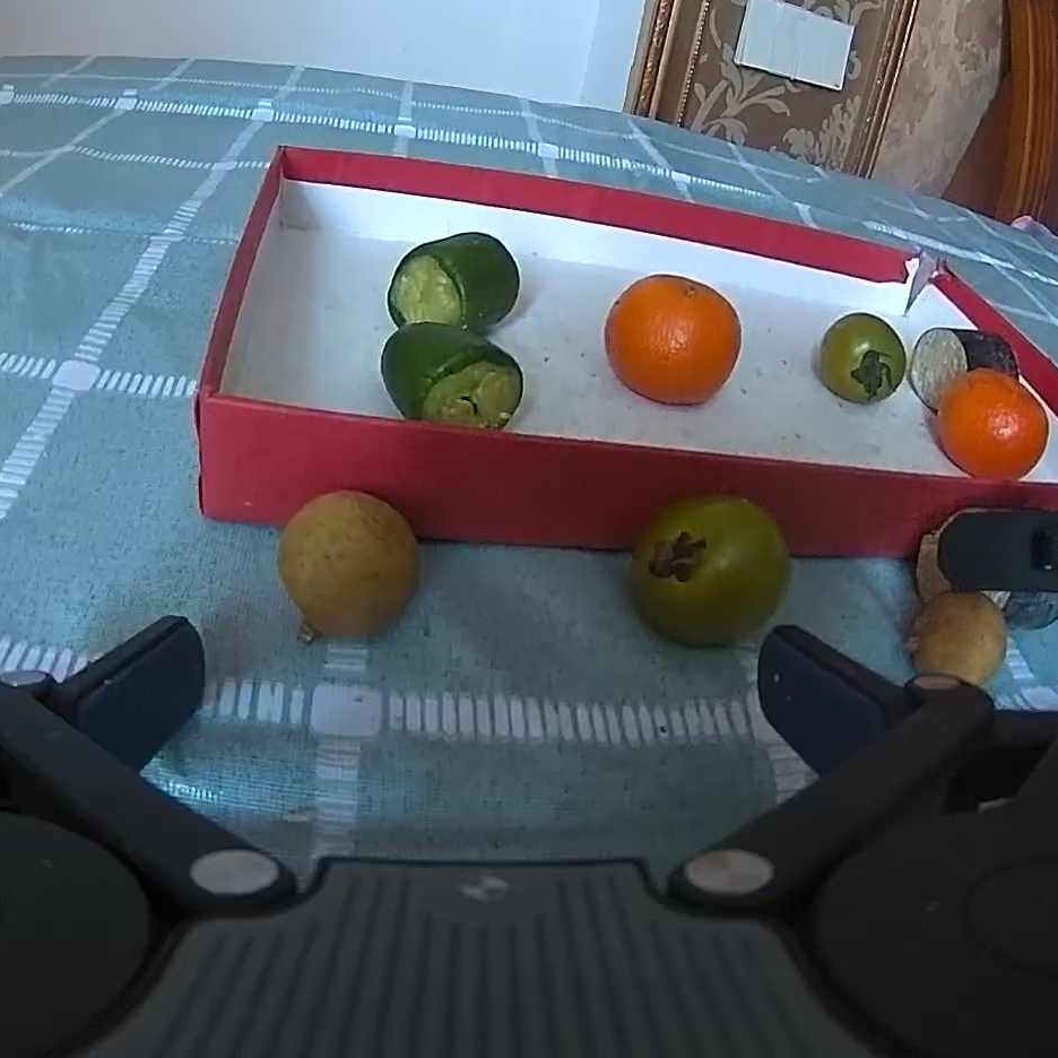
Q1. Estimate depth: the brown longan @ (346, 563). Round it.
A1. That's 15 cm.

Q2. Estimate depth: the green tomato. Round it.
A2. That's 17 cm.

Q3. Estimate depth: the red tray. Round it.
A3. That's 18 cm.

Q4. Estimate depth: the small longan @ (957, 636). Round it.
A4. That's 17 cm.

Q5. Can I get the width of the brown longan @ (346, 563)? Round it.
A5. About 3 cm.

